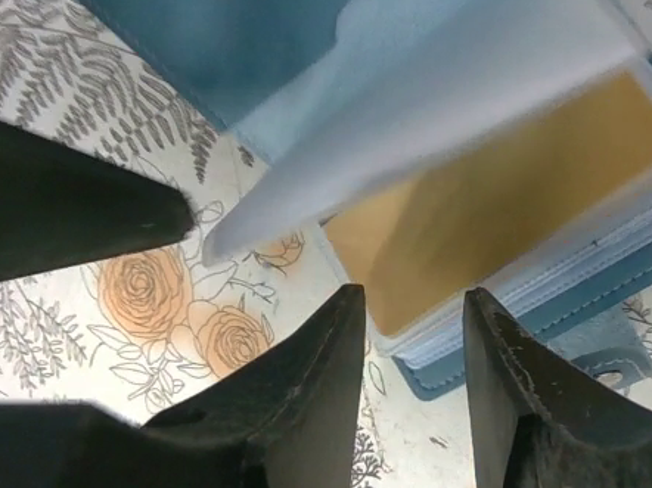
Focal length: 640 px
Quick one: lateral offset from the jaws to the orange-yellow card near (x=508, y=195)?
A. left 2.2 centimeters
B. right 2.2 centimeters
B. right 2.2 centimeters
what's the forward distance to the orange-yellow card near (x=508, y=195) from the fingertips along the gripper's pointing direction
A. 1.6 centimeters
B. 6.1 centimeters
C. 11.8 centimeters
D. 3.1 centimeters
A. 1.6 centimeters
